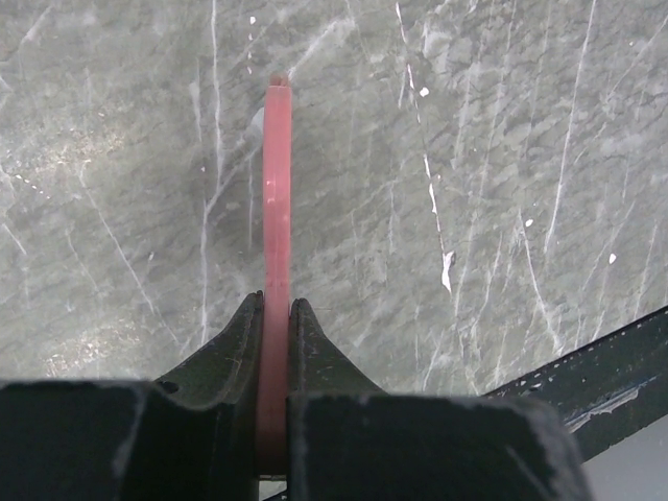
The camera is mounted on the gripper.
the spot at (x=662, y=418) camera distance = 48.8cm
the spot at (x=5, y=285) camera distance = 24.3cm
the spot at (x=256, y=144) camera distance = 28.5cm
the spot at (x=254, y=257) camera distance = 29.7cm
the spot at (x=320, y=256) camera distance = 31.5cm
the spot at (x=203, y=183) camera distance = 27.6cm
